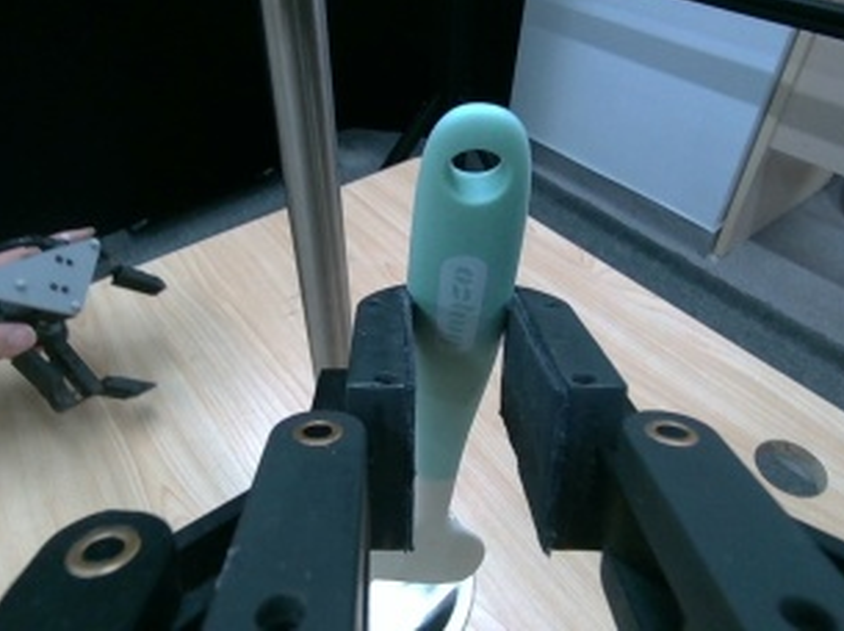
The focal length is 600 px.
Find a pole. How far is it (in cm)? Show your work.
Location: (305, 161)
Opposite edges: (282, 170), (335, 165)
Size in the image = sqrt((335 - 282)**2 + (170 - 165)**2) = 53 px
Actual size ~ 1.6 cm
Distance = focal length * actual size / size in the image = 600 * 1.6 / 53 = 18.1 cm
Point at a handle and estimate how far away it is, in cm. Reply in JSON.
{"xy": [466, 244], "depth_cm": 9.4}
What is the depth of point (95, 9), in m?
1.297
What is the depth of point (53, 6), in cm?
124.6
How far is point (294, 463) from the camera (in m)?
0.064
